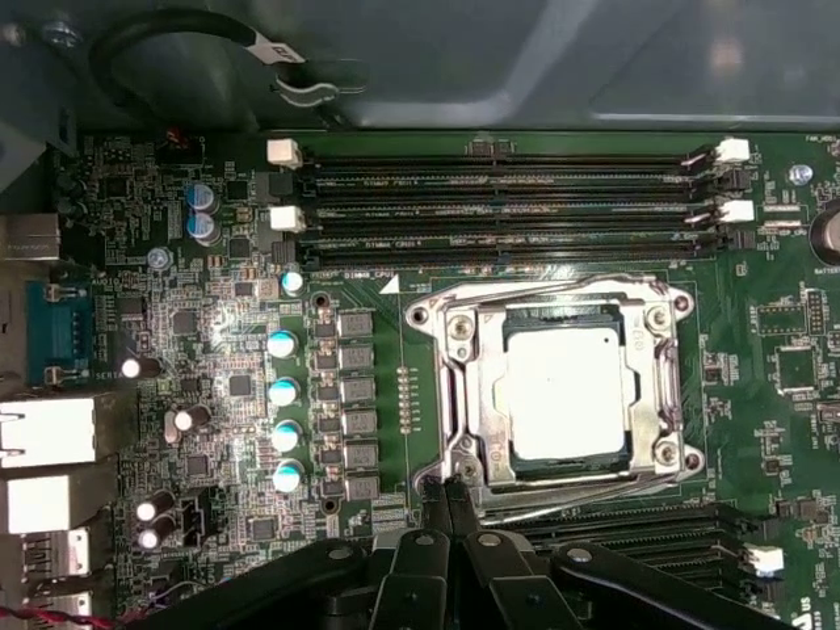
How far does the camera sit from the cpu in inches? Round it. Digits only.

7

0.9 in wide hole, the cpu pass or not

No

